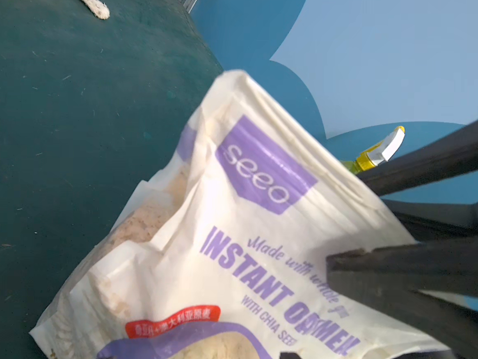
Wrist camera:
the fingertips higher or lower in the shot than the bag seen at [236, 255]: lower
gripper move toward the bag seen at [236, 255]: right by 15 mm, then up by 21 mm, then forward by 26 mm
